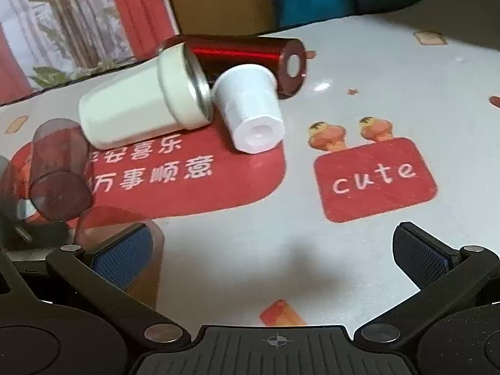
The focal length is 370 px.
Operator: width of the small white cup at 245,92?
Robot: 0.052 meters
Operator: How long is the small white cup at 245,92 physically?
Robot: 0.085 meters
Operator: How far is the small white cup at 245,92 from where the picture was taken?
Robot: 0.332 meters
